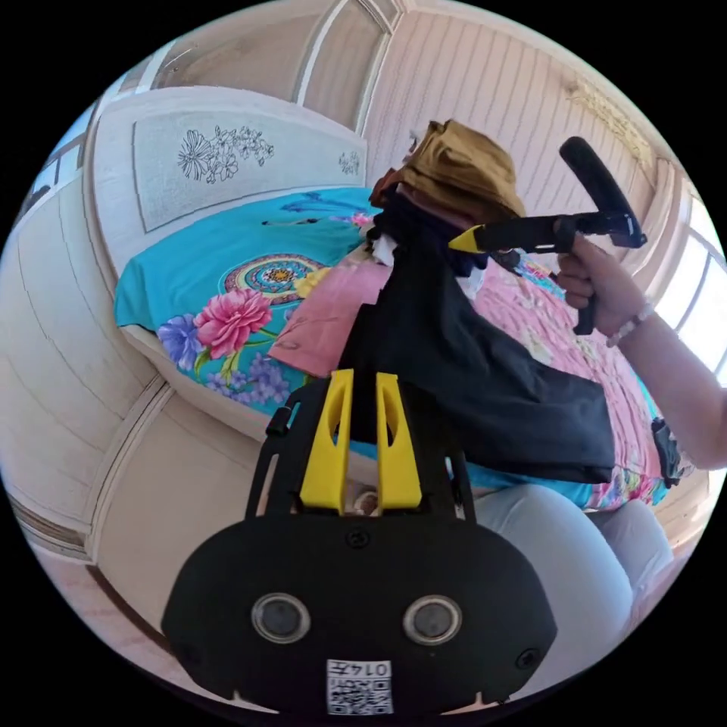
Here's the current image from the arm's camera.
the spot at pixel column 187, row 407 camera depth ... 720 mm
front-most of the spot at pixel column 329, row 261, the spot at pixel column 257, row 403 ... the spot at pixel column 257, row 403
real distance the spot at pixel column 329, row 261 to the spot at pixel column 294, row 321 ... 234 mm
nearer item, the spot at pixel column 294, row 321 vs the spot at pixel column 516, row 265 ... the spot at pixel column 294, row 321
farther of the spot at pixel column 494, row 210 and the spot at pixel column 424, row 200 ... the spot at pixel column 424, row 200
